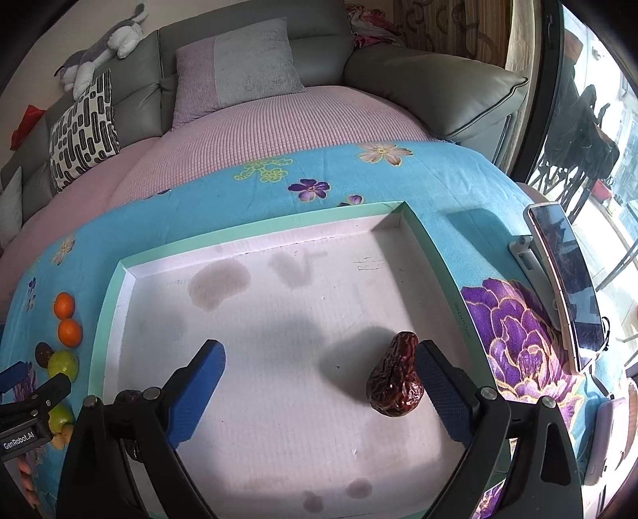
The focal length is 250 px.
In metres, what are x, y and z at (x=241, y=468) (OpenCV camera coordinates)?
(-0.049, 0.125, 0.116)

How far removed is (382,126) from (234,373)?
1.482 feet

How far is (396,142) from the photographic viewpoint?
13.17 inches

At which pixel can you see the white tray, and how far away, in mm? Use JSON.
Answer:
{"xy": [255, 319], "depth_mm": 179}

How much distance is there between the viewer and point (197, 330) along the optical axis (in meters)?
0.176

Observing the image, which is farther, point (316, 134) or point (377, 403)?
point (316, 134)

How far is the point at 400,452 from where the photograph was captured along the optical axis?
11.7 centimetres

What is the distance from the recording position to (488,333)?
5.92 inches

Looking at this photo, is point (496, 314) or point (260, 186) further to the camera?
point (260, 186)

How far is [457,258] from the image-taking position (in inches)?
7.60

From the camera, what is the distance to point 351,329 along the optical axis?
0.552ft

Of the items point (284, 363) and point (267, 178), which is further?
point (267, 178)

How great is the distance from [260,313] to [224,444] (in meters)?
0.102

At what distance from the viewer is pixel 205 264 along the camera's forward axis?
0.701 ft

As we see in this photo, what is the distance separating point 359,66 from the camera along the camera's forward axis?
0.570 meters

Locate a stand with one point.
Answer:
(537,274)

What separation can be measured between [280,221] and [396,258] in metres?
0.103

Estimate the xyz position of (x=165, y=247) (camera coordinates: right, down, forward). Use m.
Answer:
(-0.142, -0.025, 0.195)

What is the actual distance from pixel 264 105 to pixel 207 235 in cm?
48.8
